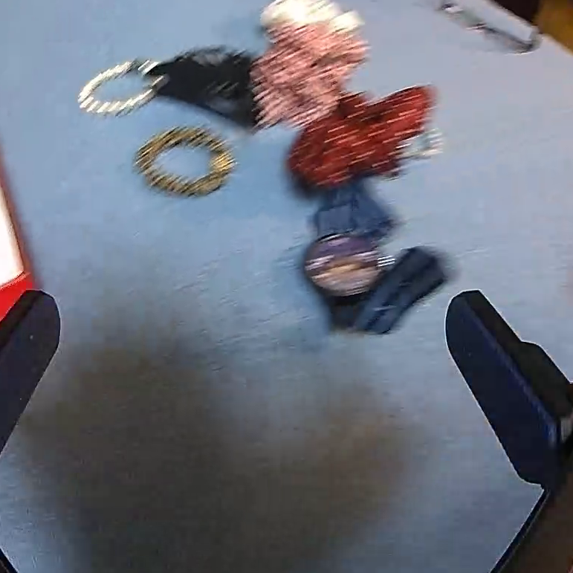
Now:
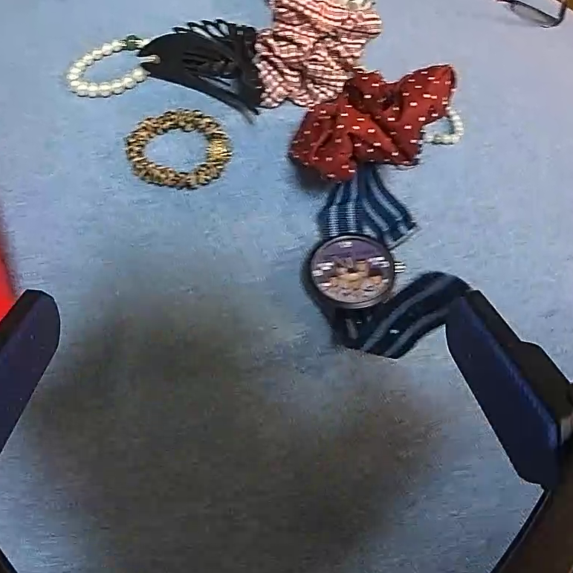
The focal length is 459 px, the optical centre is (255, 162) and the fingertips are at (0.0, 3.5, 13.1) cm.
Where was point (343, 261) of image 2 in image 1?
[335, 256]
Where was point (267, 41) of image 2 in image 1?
[261, 68]
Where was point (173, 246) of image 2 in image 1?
[181, 247]
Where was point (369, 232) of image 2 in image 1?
[356, 232]
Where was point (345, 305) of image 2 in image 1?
[337, 293]
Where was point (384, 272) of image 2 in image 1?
[372, 264]
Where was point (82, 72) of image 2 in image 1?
[92, 92]
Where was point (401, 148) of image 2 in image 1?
[383, 160]
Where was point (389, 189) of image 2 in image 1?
[372, 196]
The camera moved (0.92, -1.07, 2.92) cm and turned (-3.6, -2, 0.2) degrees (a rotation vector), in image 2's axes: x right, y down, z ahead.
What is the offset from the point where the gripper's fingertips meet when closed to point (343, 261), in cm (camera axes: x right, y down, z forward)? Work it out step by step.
Match in image 1: (335, 256)
Lens distortion: small
With the camera's turn undone = (335, 256) rotated by (3.6, 2, -0.2) degrees = (351, 227)
Shift in y = 227 - 261 = -34 px
Pixels from centre = 227 - 162 = 65 px
Depth = (focal length * move down - pixels from centre * move ahead) / shift = (459 * (-1.07) - 65 * 2.92) / (-34) = (-491.13 - 189.8) / (-34) = -680.93 / (-34) = 20.0 cm
Right of the camera ≈ 4.0 cm
Down from the camera ≈ 4.5 cm
From the fingertips = (right, down, depth) - fingertips = (4.0, 4.5, 20.0) - (0.0, 3.5, 13.1) = (4.0, 1.0, 6.9) cm
Between the fingers? no
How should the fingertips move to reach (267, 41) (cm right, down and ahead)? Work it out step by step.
Match in image 1: (261, 68)
Lens distortion: too large to triangulate
Depth ≈ 27.1 cm
Right of the camera ≈ 0.7 cm
Down from the camera ≈ -7.3 cm
From the fingertips = (right, down, depth) - fingertips = (0.7, -7.3, 27.1) - (0.0, 3.5, 13.1) = (0.7, -10.8, 14.0) cm
Between the fingers? no
